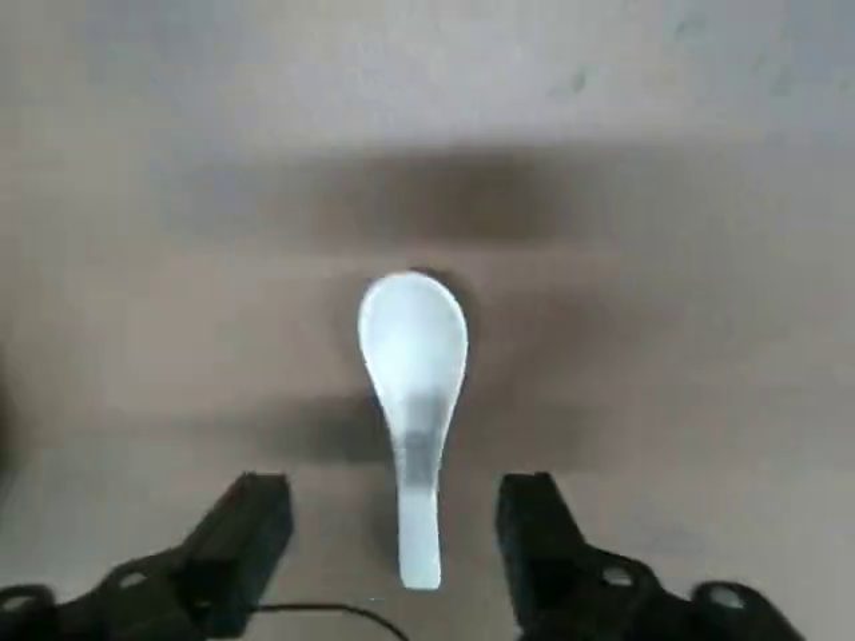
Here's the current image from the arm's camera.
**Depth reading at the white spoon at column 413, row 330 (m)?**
0.175m

